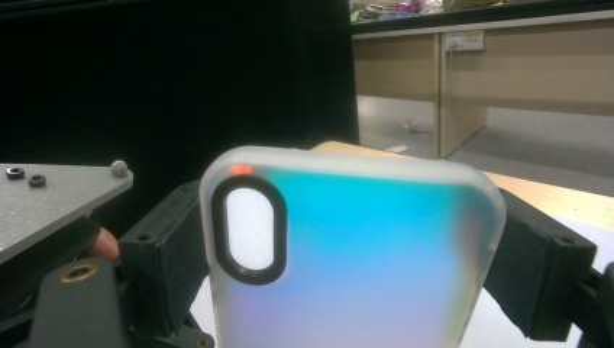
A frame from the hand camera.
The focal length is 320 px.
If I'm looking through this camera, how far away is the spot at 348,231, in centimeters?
approx. 7.7 centimeters
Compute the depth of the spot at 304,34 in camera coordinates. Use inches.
approx. 55.2 inches
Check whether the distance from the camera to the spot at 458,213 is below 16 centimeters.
yes
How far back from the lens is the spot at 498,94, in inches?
approx. 56.5 inches
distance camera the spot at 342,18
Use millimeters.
approx. 1276 millimeters
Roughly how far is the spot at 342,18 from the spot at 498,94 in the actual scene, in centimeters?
approx. 80.1 centimeters
